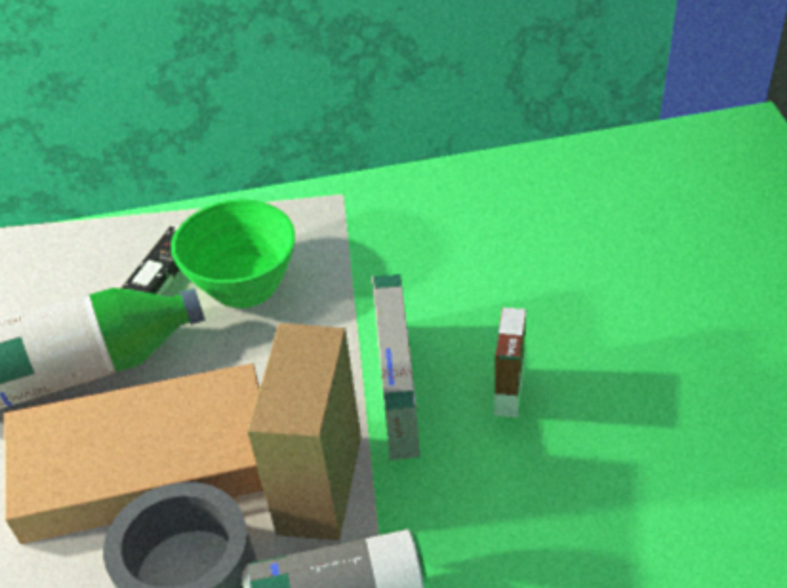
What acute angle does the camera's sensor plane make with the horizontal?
~45°.
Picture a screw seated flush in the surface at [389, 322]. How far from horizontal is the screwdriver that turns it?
~90°.
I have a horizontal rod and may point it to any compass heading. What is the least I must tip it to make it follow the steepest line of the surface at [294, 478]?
~90°.
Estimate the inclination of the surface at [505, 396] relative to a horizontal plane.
~90°.
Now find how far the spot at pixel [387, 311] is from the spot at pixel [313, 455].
~18.8 cm.
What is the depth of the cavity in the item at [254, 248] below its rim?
~4.8 cm.
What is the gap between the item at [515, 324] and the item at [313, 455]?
~11.1 cm.
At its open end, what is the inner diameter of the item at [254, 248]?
~10.2 cm.
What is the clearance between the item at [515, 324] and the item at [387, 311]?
~6.5 cm.
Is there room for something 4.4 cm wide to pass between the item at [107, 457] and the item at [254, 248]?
Yep.
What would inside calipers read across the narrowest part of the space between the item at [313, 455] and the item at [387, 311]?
~2.1 cm.
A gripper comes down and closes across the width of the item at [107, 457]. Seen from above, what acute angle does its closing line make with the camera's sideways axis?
~81°.
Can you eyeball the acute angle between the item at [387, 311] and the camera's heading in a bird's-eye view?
~1°.
